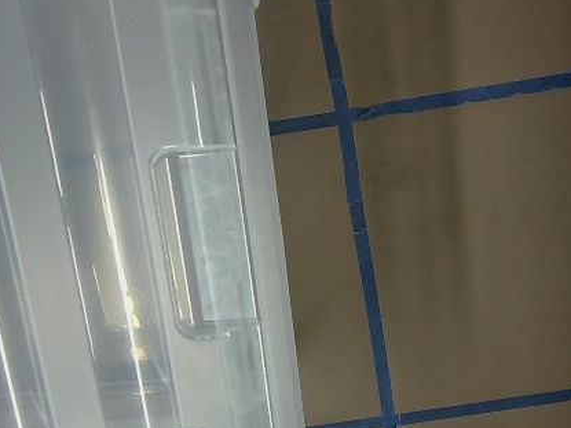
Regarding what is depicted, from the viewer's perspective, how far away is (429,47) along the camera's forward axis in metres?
0.418

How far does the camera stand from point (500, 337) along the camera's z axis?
45.6 centimetres

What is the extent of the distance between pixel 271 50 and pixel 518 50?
0.539 feet

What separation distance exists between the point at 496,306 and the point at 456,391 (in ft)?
0.237

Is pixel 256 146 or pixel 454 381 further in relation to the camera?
pixel 454 381

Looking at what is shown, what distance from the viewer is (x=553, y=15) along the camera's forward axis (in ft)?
1.335

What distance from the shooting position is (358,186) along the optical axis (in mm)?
442

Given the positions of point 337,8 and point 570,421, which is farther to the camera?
point 570,421

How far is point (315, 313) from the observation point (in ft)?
1.520

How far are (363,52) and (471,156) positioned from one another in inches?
4.00

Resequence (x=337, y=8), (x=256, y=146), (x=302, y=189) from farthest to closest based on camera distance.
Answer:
(x=302, y=189)
(x=337, y=8)
(x=256, y=146)

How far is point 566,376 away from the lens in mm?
457

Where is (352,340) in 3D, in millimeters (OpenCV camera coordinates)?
(49, 93, 465)

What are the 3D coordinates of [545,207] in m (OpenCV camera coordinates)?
(0.182, -0.005, 0.433)

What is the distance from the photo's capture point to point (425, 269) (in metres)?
0.450

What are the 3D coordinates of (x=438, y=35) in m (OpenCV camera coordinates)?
(0.101, -0.119, 0.416)

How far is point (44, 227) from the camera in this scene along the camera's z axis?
38.8 cm

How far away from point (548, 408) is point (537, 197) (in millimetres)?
162

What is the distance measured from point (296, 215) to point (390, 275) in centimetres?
8.0

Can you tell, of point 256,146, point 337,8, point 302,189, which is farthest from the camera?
point 302,189

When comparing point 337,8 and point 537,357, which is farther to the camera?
point 537,357

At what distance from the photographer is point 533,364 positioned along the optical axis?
18.01 inches

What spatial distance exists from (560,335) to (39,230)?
14.12 inches
